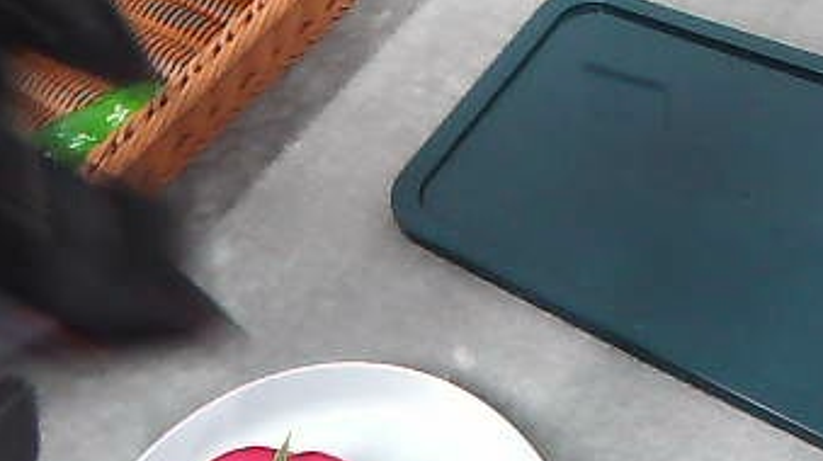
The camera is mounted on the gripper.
**Question:** Left or right: which direction should I push the dark tray at pixel (778, 222) to close its gap with the photo's centre line?
**Answer:** left

**Question:** Someone directly in front of the camera, looking back at it, wants to face the green pepper at pixel (71, 137). Should they turn left or right?
**Answer:** right

